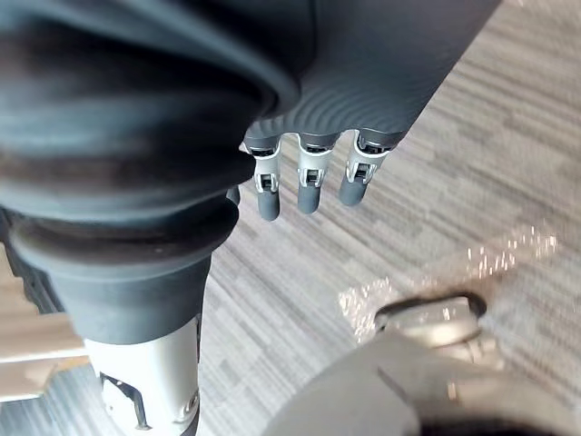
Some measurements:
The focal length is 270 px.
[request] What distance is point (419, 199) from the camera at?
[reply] 55.8 cm
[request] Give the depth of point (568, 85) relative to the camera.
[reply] 47.1 cm
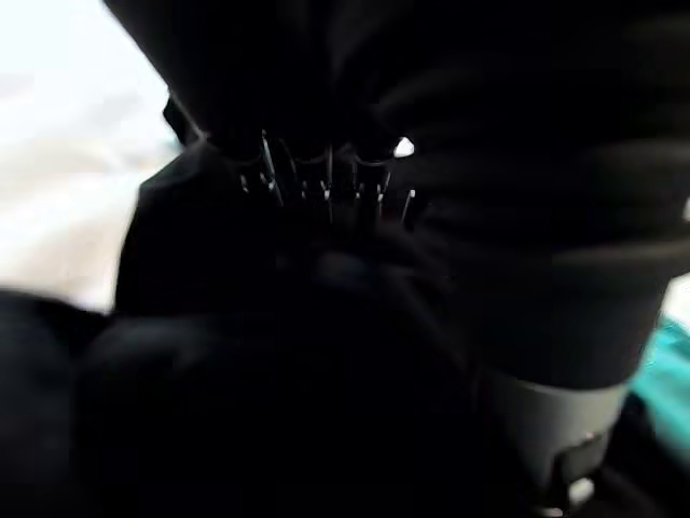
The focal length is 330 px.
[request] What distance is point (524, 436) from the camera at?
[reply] 6.9 cm
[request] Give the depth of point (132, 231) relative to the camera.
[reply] 12.3 cm
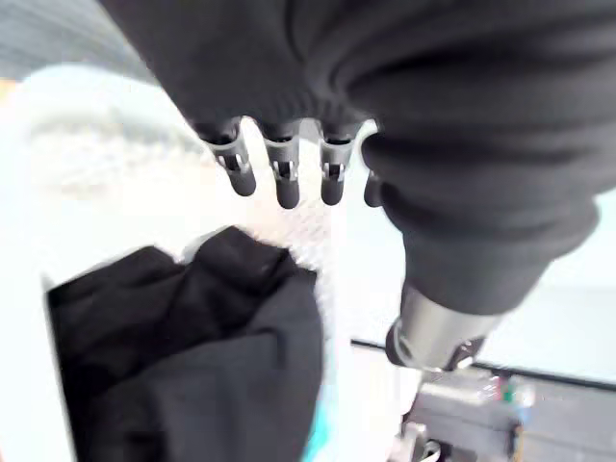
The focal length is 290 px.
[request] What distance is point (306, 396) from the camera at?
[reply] 15.3 cm
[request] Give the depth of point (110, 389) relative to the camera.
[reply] 11.6 cm
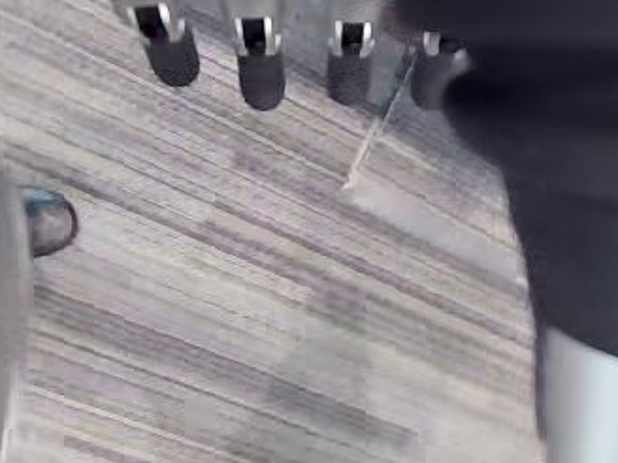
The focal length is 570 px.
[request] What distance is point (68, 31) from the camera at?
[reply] 53.9 cm
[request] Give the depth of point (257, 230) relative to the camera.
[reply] 61.8 cm
